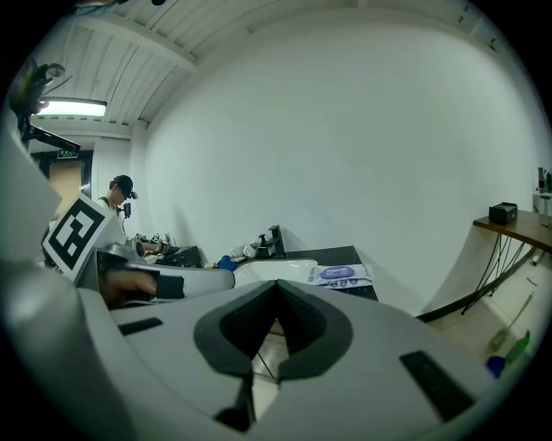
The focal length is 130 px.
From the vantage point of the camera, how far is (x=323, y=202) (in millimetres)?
658

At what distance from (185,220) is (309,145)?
1173 millimetres

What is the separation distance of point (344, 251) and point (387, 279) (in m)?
0.353

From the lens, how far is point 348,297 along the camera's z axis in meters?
0.071

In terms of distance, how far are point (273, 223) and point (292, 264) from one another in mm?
262

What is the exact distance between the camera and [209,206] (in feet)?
3.042

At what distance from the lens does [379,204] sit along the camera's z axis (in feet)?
1.836

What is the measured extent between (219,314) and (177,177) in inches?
55.79

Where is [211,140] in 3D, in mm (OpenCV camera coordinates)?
(-488, -587, 832)

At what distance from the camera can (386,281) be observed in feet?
1.892

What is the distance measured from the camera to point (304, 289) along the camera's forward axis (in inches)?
3.47

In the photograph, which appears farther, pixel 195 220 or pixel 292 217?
pixel 195 220

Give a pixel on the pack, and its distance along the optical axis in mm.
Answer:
(338,274), 382 mm

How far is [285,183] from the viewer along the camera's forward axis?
0.710m

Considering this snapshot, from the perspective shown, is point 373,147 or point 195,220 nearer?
point 373,147

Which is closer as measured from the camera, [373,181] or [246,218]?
[373,181]

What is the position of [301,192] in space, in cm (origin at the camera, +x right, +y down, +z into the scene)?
(13.2, -14.4, 68.8)

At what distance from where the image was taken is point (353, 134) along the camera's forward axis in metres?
0.544
